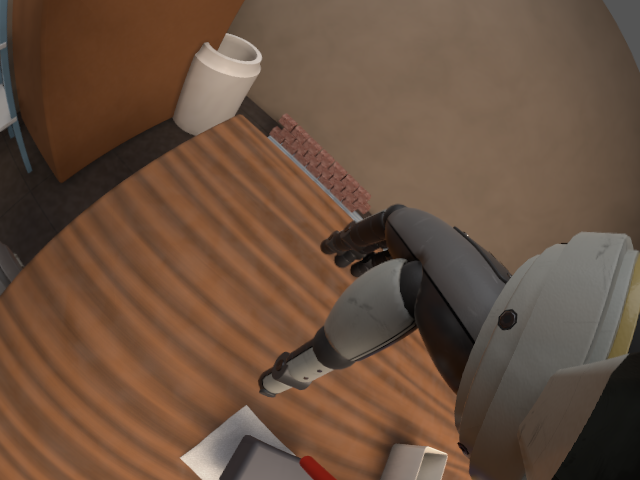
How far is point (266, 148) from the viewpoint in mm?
599

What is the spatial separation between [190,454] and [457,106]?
1885mm

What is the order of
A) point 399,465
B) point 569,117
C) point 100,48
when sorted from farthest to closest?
point 569,117 > point 100,48 > point 399,465

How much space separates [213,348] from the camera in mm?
352

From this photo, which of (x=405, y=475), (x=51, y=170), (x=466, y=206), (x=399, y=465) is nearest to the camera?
(x=405, y=475)

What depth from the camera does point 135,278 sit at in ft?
1.05

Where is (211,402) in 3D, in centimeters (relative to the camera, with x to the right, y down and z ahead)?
(-15.7, 23.6, 31.2)

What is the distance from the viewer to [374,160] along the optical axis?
1.84 m

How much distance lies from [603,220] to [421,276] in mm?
2457

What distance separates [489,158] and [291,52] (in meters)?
1.53

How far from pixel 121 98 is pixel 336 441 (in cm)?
143.3

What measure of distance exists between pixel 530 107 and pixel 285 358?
1.86 m

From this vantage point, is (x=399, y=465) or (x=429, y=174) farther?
(x=429, y=174)

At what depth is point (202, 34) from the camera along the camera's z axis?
0.93m

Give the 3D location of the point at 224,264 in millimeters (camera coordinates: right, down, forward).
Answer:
(-160, 41, 423)

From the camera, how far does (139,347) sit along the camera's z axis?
0.939 ft

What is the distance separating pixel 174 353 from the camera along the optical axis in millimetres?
314

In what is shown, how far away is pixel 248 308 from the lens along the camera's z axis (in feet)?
1.36

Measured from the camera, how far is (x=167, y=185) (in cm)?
41.0

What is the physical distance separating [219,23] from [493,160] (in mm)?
1822

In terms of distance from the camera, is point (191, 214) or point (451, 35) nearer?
point (191, 214)

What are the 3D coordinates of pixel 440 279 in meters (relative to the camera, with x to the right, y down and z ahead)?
(0.031, 0.010, 0.064)

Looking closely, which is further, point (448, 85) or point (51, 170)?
point (448, 85)
